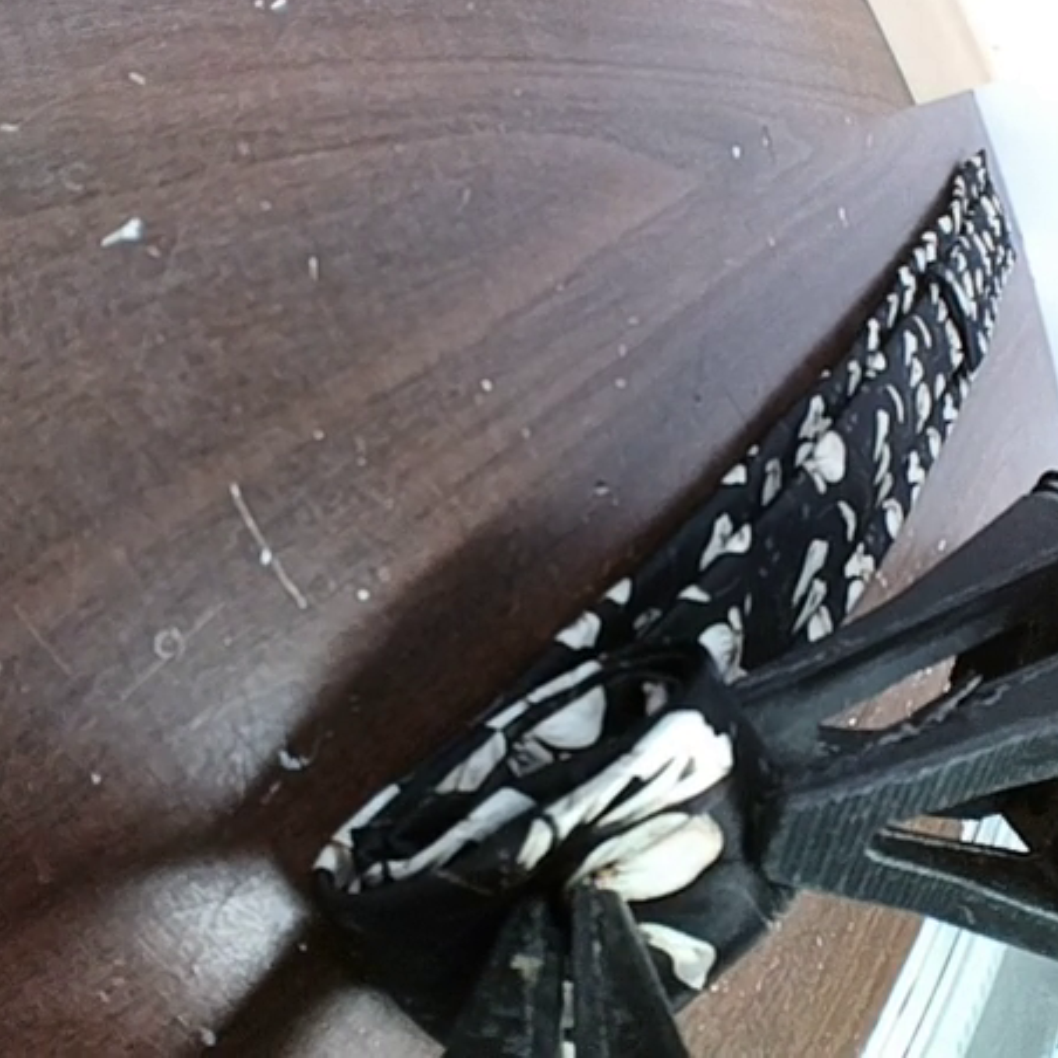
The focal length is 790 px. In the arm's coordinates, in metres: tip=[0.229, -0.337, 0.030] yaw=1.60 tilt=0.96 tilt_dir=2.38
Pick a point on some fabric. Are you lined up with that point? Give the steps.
Fabric: at (616, 775)
Spot straight below the gripper: (457, 884)
Gap right in the image ≈ -0.002 m
Gap up in the image ≈ 0.021 m
Image right, in the arm's axes = (cos(yaw), sin(yaw)) = (cos(1.60), sin(1.60)) = (-0.029, 1.000)
Image up, in the arm's axes = (-sin(yaw), cos(yaw)) = (-1.000, -0.029)
Move = gap right * image right + gap up * image up = -0.002 * (-0.029, 1.000) + 0.021 * (-1.000, -0.029) = (-0.021, -0.003) m
New position = tip + move = (0.229, -0.337) + (-0.021, -0.003) = (0.208, -0.340) m
Length of the move = sqrt((-0.021)^2 + (-0.003)^2) = 0.021 m
Lined up (within 0.02 m)? 0.021 >= 0.02, so no
